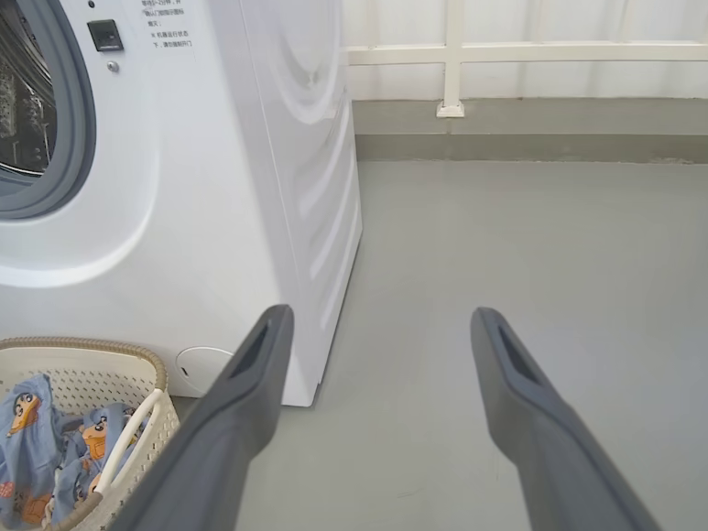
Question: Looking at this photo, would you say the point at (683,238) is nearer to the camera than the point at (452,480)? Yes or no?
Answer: No

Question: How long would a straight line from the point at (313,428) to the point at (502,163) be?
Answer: Approx. 77.5 centimeters

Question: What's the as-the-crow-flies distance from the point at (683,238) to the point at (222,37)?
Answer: Approx. 84.0 centimeters

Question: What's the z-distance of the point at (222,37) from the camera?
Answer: Approx. 32.7 centimeters

